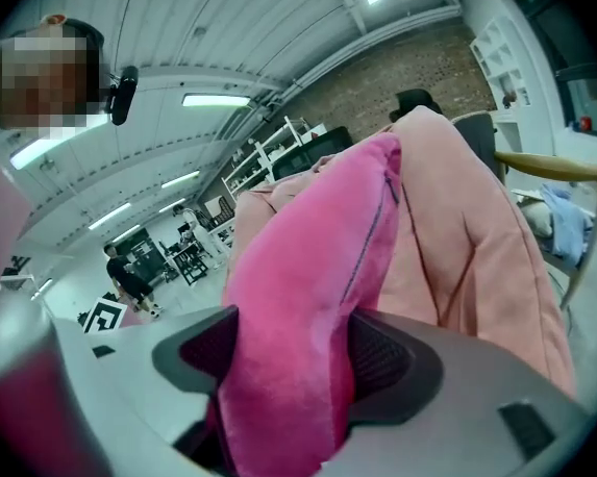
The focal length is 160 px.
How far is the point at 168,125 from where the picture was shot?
190.9cm

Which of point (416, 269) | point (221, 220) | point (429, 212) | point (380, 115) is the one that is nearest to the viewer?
point (429, 212)

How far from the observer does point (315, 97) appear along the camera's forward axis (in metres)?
2.506

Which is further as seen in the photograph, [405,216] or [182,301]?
[182,301]

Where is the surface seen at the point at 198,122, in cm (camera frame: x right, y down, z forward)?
(-201.3, -233.8, 238.6)

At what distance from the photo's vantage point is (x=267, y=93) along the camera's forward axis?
8.236ft

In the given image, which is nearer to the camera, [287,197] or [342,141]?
[287,197]

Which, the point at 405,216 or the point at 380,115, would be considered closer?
the point at 405,216

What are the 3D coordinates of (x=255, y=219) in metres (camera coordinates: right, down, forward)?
(-0.129, -0.058, 0.464)

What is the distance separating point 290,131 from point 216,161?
3341mm

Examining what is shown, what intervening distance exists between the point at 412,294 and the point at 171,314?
128.99 inches

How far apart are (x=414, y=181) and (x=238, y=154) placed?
431.6cm

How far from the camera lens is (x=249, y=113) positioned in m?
2.678

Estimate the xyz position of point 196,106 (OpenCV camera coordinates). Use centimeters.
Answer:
(-177.7, -229.5, 193.2)

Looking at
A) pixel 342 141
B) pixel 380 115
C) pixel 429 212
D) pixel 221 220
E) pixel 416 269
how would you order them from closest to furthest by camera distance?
1. pixel 429 212
2. pixel 416 269
3. pixel 342 141
4. pixel 221 220
5. pixel 380 115

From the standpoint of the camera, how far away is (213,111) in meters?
2.353

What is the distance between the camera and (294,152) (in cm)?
80.9

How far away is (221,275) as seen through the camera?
8.774 feet

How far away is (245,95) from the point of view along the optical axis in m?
2.309

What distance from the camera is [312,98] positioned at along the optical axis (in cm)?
254.3

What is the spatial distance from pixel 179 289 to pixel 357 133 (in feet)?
17.196

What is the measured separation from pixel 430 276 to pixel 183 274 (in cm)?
388.0

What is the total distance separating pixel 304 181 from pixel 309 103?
344.5cm
